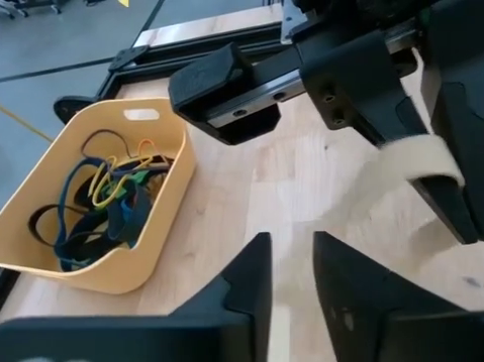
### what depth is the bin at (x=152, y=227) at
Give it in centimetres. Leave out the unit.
29.1

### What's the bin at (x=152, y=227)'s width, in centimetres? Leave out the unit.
15.2

